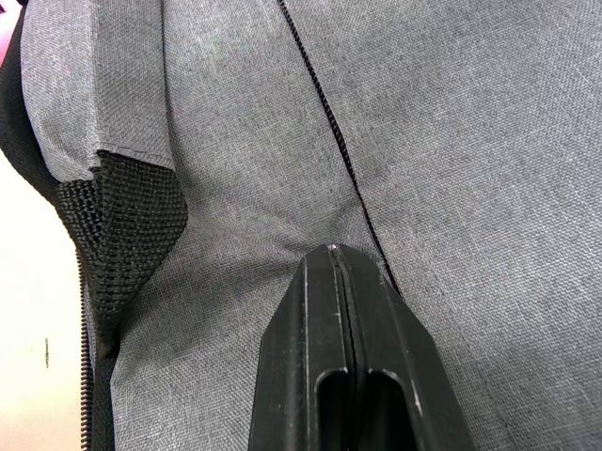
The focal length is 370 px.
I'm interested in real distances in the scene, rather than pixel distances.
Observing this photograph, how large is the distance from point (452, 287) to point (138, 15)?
0.117m

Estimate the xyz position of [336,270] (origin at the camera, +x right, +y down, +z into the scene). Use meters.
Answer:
(0.007, 0.009, 0.078)

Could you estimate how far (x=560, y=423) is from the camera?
7.2 cm

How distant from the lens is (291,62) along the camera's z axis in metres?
0.107

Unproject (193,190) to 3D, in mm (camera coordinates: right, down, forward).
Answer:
(-31, -10, 106)

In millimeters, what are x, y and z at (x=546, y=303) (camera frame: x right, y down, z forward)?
(53, 17, 79)

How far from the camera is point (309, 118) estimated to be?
0.104 meters

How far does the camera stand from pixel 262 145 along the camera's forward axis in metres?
0.104

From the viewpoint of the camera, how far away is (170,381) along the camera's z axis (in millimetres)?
90

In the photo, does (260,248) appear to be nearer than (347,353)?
No

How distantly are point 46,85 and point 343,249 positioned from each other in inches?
3.75

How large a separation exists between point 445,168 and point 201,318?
0.073 m

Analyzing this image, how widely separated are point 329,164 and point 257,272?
0.114ft

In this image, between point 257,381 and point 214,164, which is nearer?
point 257,381

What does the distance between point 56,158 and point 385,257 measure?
9.1cm

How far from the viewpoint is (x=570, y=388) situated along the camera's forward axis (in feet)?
0.240

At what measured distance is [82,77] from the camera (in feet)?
0.326

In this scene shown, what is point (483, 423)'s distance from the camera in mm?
75

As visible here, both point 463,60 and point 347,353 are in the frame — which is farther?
point 463,60

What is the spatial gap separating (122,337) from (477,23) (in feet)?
0.402

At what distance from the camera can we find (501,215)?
0.087 m
